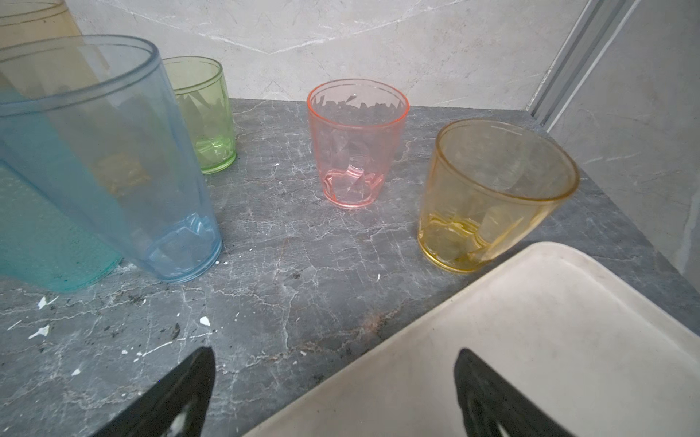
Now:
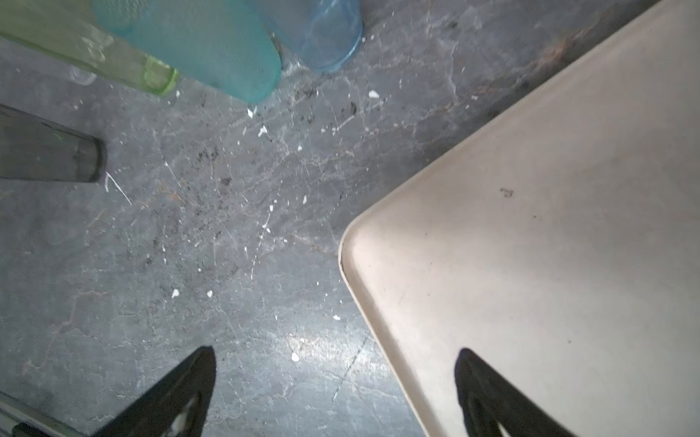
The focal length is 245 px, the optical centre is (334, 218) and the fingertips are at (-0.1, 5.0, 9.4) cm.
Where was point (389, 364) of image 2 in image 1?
out of view
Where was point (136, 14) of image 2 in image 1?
out of view
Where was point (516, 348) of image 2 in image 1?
out of view
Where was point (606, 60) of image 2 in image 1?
[409, 345]
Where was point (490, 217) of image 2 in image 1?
out of view
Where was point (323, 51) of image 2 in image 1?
[167, 263]
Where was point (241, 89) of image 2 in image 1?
[31, 277]
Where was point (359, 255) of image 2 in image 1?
out of view
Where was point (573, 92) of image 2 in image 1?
[386, 370]
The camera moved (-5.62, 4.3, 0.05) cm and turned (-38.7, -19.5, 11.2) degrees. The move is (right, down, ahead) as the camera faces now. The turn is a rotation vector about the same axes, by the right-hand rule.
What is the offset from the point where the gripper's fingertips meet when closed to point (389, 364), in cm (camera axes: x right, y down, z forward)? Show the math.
Same point in image 1: out of view, so can't triangulate
Depth by eye ≈ 18.0 cm
Right of the camera ≈ 4.1 cm
Down from the camera ≈ 10.0 cm
From the fingertips = (right, down, depth) − fingertips = (4.1, 10.0, 18.0) − (-0.1, 5.0, 9.4) = (4.2, 5.0, 8.6) cm
Would the fingertips close on that exact spot? no
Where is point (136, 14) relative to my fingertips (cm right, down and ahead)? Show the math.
Same point in image 1: out of view, so can't triangulate
Depth by eye ≈ 13.5 cm
Right of the camera ≈ -10.9 cm
Down from the camera ≈ -10.6 cm
From the fingertips = (right, down, depth) − fingertips = (-10.9, -10.6, 13.5) − (-0.1, 5.0, 9.4) = (-10.8, -15.6, 4.1) cm
Would the fingertips close on that exact spot? no
